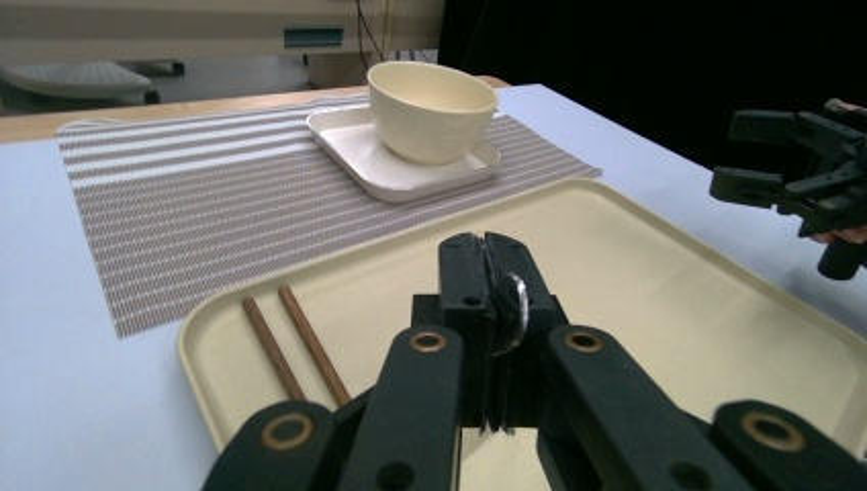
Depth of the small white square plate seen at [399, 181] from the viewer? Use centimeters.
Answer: 38.7 cm
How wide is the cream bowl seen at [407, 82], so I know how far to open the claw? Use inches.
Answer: 4.0 in
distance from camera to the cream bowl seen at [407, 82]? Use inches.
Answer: 17.4 in
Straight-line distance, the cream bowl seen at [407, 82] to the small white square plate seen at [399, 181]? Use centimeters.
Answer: 12.0 cm
